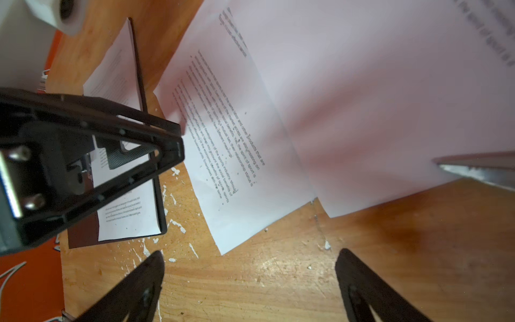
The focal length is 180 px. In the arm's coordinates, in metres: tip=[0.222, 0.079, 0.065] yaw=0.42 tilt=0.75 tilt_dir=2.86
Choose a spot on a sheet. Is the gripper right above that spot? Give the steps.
Sheet: at (247, 175)
Where the gripper would land: (290, 225)
Error right in the picture ≈ -0.039 m
Error up in the picture ≈ 0.034 m
Picture right, in the arm's axes = (cos(yaw), sin(yaw)) = (cos(0.42), sin(0.42)) = (0.913, 0.408)
Picture up, in the arm's axes = (-sin(yaw), cos(yaw)) = (-0.408, 0.913)
Move = error right × picture right + error up × picture up = -0.039 × (0.913, 0.408) + 0.034 × (-0.408, 0.913) = (-0.049, 0.015) m
Target = tip + move = (0.222, 0.079) + (-0.049, 0.015) = (0.173, 0.094) m
Length of the move = √((-0.049)² + 0.015²) = 0.051 m
Lined up (within 0.02 m)? 0.051 ≥ 0.02, so no
